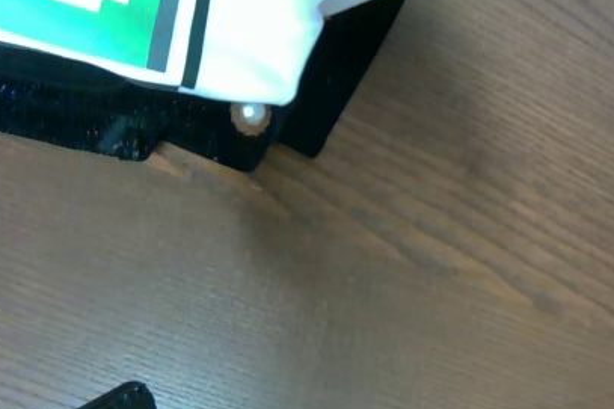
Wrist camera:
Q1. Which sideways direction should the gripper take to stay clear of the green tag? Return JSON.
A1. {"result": "right"}

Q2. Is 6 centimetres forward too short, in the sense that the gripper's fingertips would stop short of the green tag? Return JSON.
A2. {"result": true}

